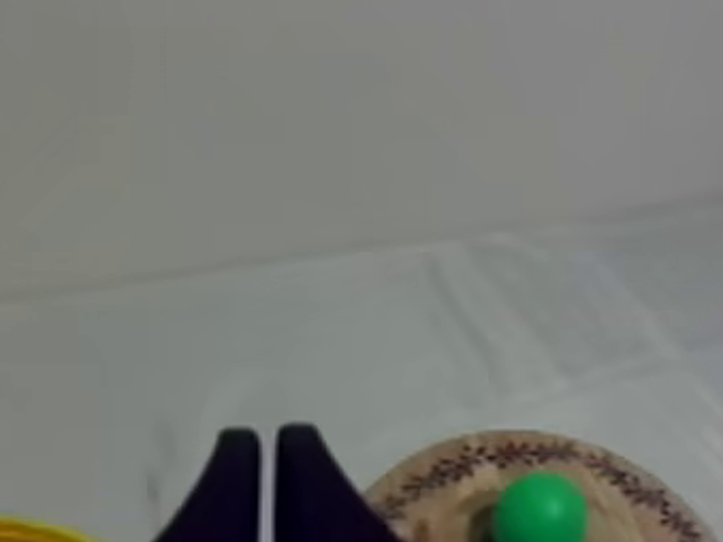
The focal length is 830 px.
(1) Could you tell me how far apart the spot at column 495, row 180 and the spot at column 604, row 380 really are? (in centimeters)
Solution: 23.4 cm
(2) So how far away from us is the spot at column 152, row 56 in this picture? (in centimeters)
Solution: 58.9 cm
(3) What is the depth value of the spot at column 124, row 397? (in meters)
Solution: 0.620 m
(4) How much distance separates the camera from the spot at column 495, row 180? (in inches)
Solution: 32.2 in
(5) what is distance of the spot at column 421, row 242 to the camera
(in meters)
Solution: 0.824 m
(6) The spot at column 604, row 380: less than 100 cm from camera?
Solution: yes
